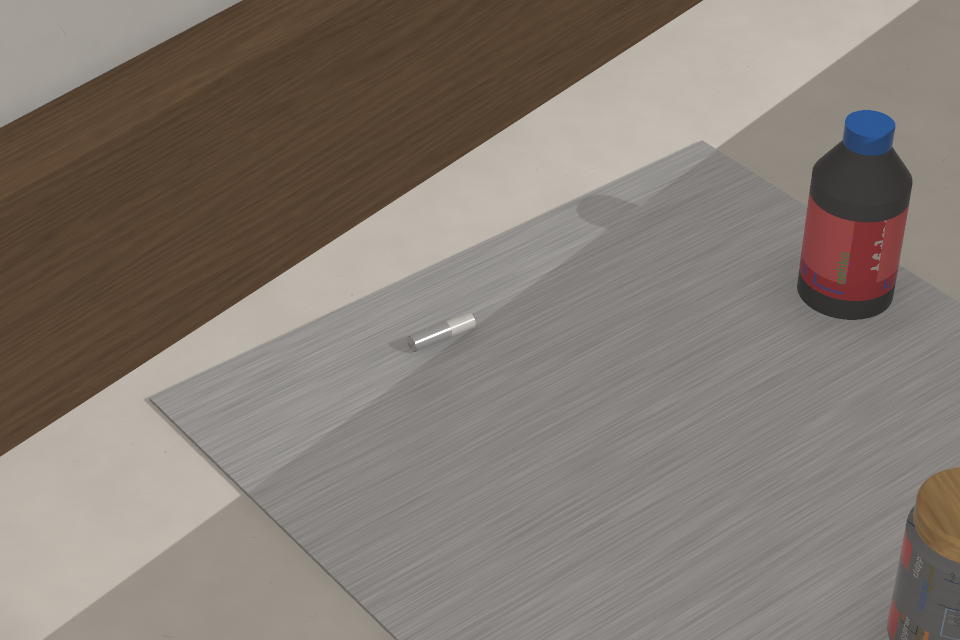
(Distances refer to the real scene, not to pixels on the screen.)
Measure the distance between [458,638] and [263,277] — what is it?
1.503m

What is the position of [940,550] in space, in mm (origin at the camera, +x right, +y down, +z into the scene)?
(224, 112, 1003)

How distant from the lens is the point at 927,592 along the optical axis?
1.019 metres

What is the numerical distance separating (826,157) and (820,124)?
0.220 m

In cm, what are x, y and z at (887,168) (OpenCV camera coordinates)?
(24.4, -9.1, 123.3)

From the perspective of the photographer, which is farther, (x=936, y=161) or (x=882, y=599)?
(x=936, y=161)

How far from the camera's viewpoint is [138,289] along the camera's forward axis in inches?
99.05

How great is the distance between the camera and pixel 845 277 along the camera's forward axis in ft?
4.154

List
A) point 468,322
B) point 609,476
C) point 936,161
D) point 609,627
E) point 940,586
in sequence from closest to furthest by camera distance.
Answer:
point 940,586 → point 609,627 → point 609,476 → point 468,322 → point 936,161

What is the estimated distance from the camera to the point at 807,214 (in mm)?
1272

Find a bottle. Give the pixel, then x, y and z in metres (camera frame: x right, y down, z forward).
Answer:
(855,221), at (0.226, -0.059, 1.240)

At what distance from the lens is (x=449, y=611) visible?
3.567ft

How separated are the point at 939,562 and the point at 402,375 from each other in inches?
14.46

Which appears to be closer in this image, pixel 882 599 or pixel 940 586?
pixel 940 586

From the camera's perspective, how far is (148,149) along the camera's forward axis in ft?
9.045

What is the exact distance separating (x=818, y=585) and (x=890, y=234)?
25.2cm

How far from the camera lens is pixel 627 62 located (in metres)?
1.530

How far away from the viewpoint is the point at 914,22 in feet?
5.185
